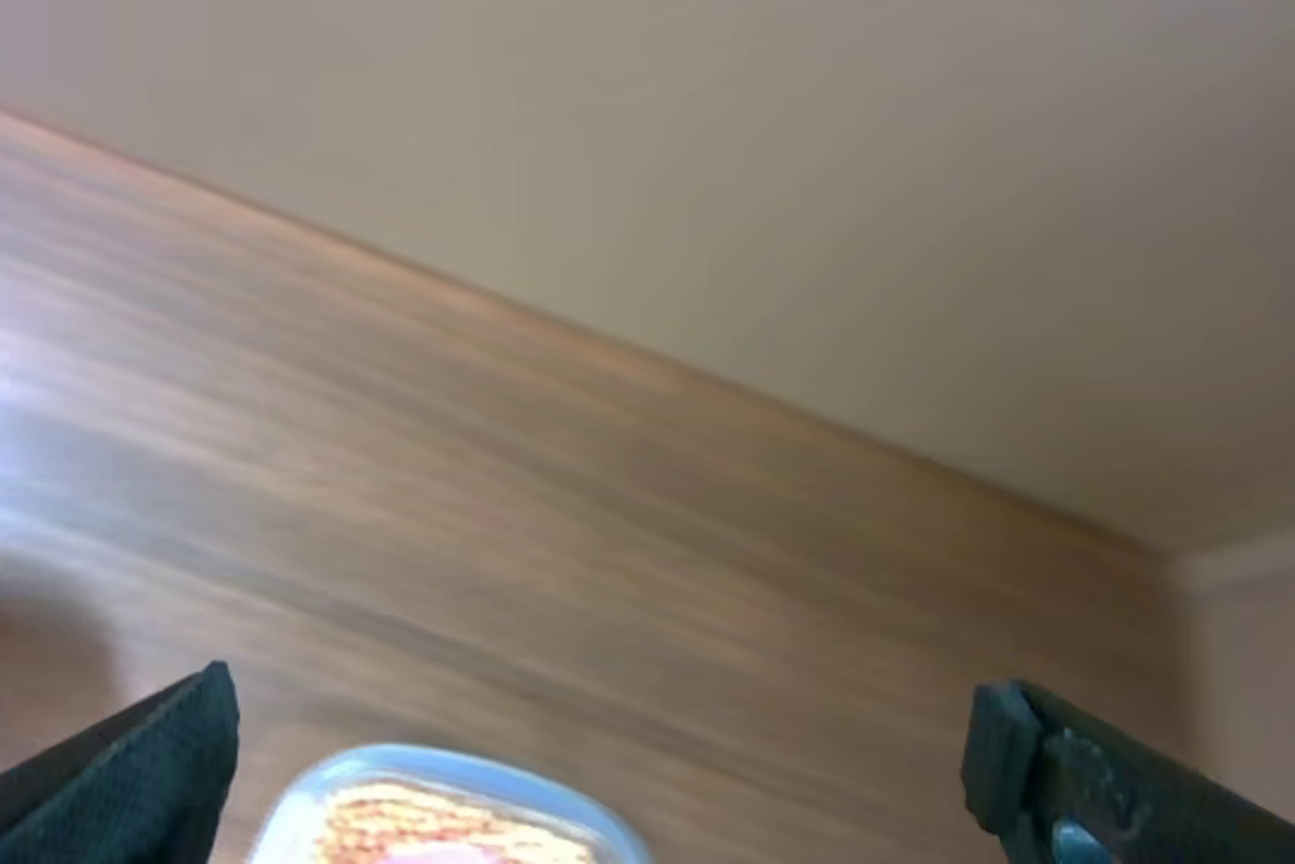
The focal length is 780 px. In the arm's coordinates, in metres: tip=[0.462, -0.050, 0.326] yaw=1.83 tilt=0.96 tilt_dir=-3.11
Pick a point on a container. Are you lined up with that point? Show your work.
Container: at (353, 795)
Spot straight below the gripper: (413, 807)
Error right in the picture ≈ -0.026 m
Error up in the picture ≈ 0.004 m
Picture right, in the arm's axes = (cos(yaw), sin(yaw)) = (cos(1.83), sin(1.83)) = (-0.256, 0.967)
Picture up, in the arm's axes = (-sin(yaw), cos(yaw)) = (-0.967, -0.256)
Move = error right * picture right + error up * picture up = -0.026 * (-0.256, 0.967) + 0.004 * (-0.967, -0.256) = (0.003, -0.026) m
New position = tip + move = (0.462, -0.050) + (0.003, -0.026) = (0.465, -0.076) m
Distance to move = sqrt(0.003^2 + (-0.026)^2) = 0.026 m
Lined up (within 0.02 m)? 0.026 >= 0.02, so no
